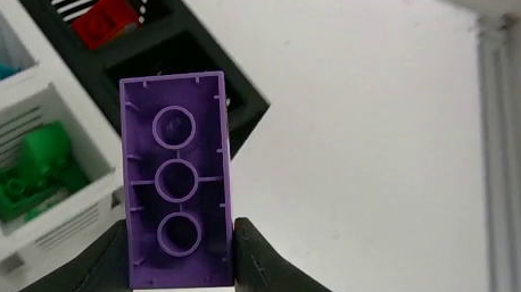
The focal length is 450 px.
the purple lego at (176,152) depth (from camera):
14.2 cm
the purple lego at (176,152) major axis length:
6.6 cm
